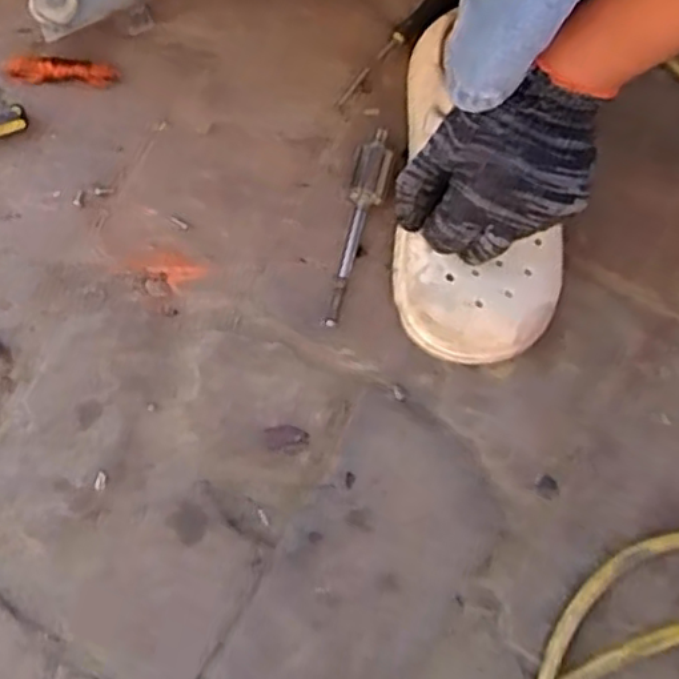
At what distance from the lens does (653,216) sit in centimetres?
60.1

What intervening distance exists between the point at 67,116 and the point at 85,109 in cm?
1.5

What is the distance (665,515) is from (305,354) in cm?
24.6

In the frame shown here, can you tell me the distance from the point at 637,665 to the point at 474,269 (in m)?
0.242

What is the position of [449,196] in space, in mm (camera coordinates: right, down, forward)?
(61, -85, 466)

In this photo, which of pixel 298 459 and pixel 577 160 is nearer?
pixel 577 160

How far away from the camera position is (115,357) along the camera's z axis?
525mm

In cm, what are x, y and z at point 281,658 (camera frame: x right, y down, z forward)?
(-3.9, 18.6, 50.4)

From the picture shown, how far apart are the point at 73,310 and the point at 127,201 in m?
0.088

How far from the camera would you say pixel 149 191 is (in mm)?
550

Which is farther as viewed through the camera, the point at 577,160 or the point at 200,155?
the point at 200,155

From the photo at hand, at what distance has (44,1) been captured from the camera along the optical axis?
0.528 metres

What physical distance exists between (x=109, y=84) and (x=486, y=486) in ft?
1.258

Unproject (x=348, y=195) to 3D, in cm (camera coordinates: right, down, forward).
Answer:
(0.4, -10.6, 56.3)

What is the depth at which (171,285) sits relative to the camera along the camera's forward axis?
0.542m

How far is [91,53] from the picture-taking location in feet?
1.821

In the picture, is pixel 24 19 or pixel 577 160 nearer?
pixel 577 160

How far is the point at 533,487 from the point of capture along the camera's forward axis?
554 millimetres

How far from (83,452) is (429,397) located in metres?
0.232

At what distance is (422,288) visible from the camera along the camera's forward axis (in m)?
0.510

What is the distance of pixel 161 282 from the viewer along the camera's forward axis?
1.775ft
